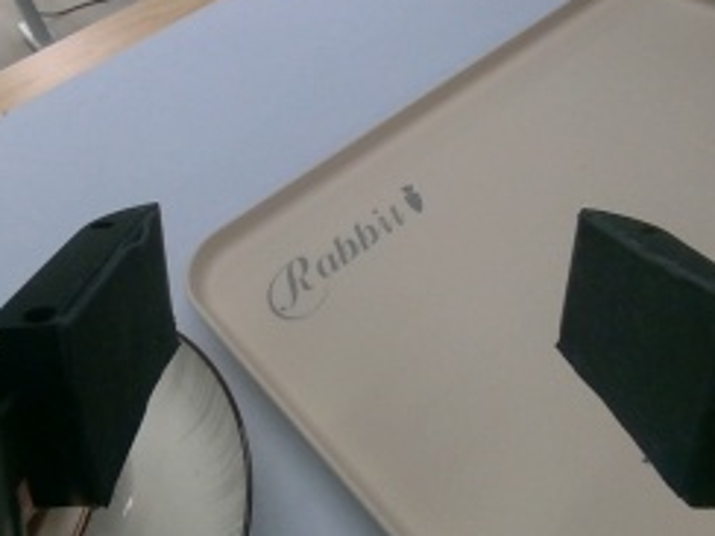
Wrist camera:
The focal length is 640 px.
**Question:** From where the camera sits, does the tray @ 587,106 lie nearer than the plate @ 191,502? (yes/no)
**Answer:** No

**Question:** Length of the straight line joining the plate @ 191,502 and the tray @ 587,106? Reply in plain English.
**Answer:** Straight-line distance, the plate @ 191,502 to the tray @ 587,106: 295 mm.

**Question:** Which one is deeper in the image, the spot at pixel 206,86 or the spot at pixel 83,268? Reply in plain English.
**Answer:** In terms of distance to the camera, between the spot at pixel 83,268 and the spot at pixel 206,86 the larger belongs to the spot at pixel 206,86.

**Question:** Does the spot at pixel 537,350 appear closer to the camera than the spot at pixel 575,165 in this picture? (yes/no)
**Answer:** Yes

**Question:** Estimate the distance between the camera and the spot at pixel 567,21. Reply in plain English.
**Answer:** The spot at pixel 567,21 lies at roughly 419 mm from the camera.

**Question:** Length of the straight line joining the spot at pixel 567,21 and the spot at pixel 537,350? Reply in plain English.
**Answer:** The Euclidean distance from the spot at pixel 567,21 to the spot at pixel 537,350 measures 250 mm.

